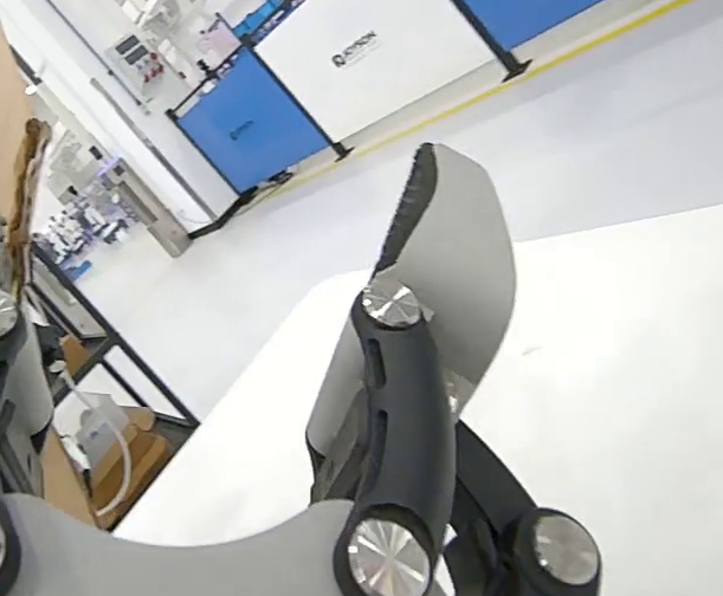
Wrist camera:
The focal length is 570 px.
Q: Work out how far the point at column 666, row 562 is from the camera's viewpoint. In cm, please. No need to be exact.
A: Roughly 32 centimetres.
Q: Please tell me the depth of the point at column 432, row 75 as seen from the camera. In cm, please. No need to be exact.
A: It's about 324 centimetres away.
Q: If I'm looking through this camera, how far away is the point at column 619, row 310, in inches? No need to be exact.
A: Looks like 18 inches.
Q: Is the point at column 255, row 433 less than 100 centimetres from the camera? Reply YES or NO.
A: YES
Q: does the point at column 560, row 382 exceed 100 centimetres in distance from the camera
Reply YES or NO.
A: NO
